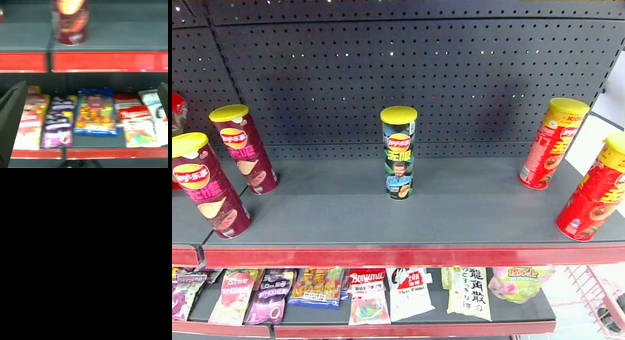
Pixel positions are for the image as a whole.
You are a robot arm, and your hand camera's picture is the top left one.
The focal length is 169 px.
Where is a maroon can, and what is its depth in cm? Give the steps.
Pixel: (69, 20)
Endpoints: (53, 22), (87, 22)
Apparent size = 87 - 53 = 34 px
Real size ~ 6.6 cm
Depth = focal length * real size / apparent size = 169 * 6.6 / 34 = 32.8 cm
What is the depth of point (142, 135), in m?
0.646
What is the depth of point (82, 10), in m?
0.307
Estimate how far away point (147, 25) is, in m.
0.417
